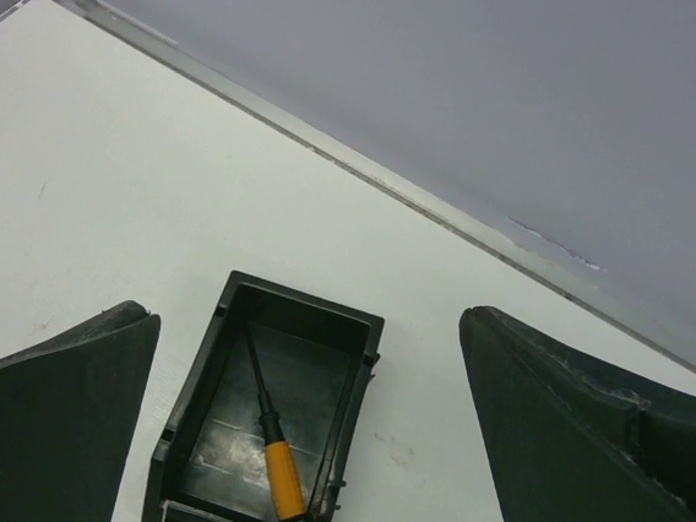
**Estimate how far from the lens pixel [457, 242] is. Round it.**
It's roughly 0.52 m from the lens.

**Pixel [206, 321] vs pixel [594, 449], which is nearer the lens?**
Looks like pixel [594, 449].

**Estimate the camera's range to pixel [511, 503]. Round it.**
0.12 m or so.

